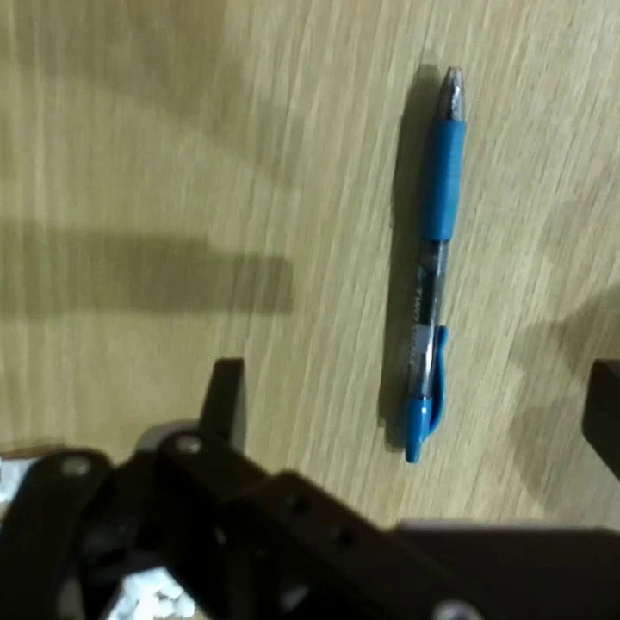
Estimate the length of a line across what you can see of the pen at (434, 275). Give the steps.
Real size ≈ 12.9 cm
Edge pixels: (421, 443), (451, 67)
Size in pixels = sqrt((451 - 421)^2 + (443 - 67)^2) = 377 px
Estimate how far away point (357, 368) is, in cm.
23.2
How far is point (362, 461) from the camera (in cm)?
24.6
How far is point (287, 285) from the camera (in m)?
0.221
